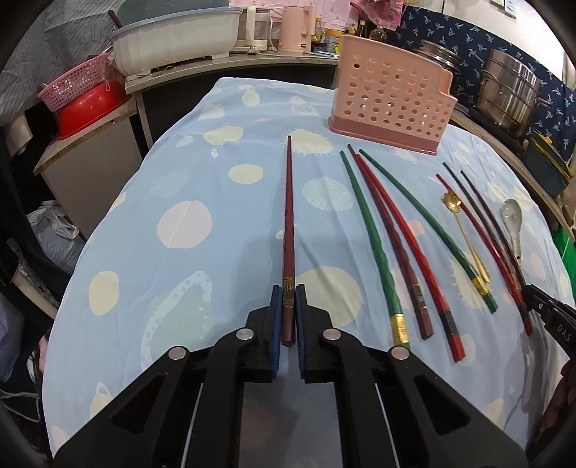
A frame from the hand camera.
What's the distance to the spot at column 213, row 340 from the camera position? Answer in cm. 10.8 centimetres
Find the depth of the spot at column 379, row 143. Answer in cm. 28.2 centimetres
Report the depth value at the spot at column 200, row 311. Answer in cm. 11.9 centimetres
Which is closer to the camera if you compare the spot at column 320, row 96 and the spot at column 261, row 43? the spot at column 320, row 96
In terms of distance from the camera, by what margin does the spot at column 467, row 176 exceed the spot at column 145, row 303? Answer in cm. 14.4 centimetres
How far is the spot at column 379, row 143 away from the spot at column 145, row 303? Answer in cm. 32.8 centimetres
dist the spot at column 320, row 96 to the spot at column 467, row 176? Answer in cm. 31.7 centimetres
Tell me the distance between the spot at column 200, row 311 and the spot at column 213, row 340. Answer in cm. 2.0 centimetres
